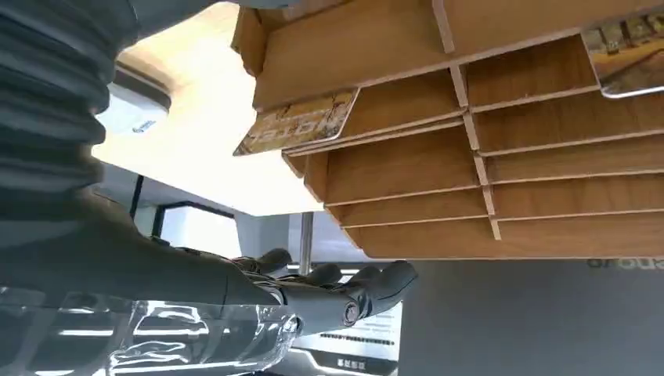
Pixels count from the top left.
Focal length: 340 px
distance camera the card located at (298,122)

The depth is 0.151 m.

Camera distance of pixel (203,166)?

The depth is 0.482 m.

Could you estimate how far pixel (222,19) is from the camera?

Maybe 0.229 m.

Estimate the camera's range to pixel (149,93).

Its depth is about 0.285 m.

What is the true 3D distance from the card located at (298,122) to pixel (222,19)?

Around 0.130 m, point to point.

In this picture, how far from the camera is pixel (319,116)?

0.147 m from the camera.

